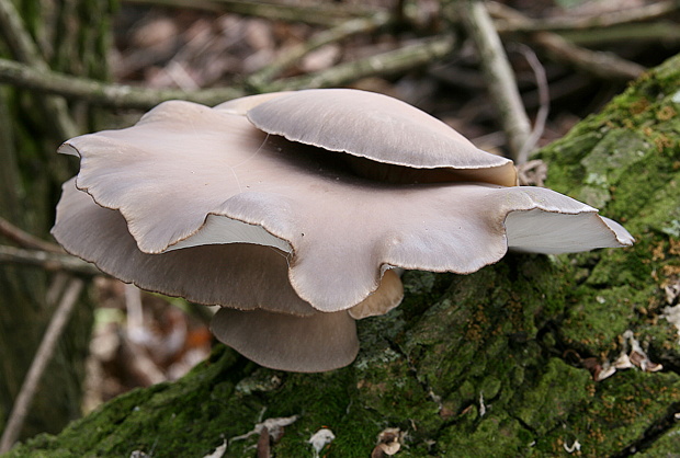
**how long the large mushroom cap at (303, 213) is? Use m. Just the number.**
0.178

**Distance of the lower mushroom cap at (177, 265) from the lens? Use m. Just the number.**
0.264

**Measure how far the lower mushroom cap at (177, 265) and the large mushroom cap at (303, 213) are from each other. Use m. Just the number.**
0.049

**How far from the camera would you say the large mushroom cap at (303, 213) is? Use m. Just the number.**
0.241

